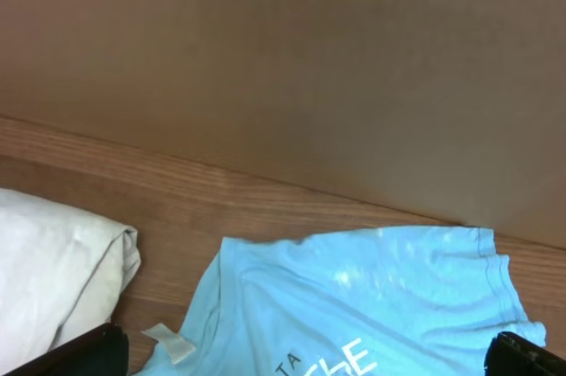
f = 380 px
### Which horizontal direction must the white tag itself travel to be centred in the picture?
right

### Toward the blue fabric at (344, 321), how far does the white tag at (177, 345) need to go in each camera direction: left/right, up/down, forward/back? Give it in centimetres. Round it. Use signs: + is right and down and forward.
(+17, -1, +3)

